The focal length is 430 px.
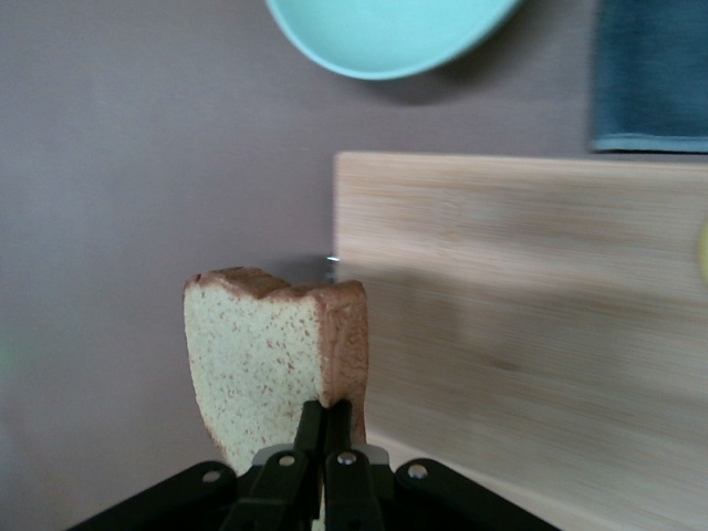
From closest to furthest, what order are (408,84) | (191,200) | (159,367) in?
(408,84)
(191,200)
(159,367)

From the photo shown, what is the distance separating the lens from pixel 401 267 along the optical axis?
0.244m

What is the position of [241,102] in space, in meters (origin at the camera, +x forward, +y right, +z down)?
(0.285, -0.077, -0.110)

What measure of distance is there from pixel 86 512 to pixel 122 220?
47.3cm

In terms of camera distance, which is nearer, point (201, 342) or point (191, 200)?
point (201, 342)

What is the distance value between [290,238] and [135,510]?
0.210 m

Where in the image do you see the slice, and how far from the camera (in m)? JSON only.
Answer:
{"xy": [277, 371], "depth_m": 0.161}

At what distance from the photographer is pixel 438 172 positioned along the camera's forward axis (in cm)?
22.0

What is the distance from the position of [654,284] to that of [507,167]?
82 millimetres

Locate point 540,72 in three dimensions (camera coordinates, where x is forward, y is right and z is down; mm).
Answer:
(195, 84, -89)

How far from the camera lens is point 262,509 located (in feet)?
0.293

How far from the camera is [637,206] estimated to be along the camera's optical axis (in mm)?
181

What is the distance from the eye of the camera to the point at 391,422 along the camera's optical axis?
0.897 ft

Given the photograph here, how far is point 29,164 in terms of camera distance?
0.442 metres

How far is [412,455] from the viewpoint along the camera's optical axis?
27.2cm

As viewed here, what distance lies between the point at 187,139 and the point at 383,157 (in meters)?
0.168

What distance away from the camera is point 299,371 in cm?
15.5

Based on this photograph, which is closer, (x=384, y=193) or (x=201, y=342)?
(x=201, y=342)
